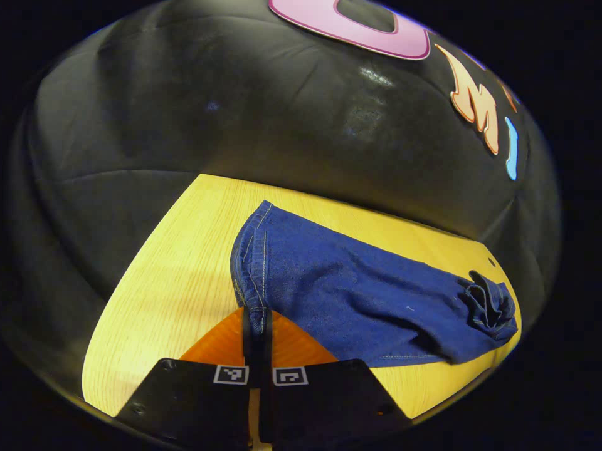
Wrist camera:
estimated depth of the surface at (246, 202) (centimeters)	29.6
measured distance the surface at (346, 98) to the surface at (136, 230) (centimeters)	46.1
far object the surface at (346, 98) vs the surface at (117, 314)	surface at (346, 98)
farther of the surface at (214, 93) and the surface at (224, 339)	surface at (214, 93)
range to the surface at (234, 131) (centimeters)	27.3
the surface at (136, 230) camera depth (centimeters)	29.3
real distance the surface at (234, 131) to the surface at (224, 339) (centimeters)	31.2
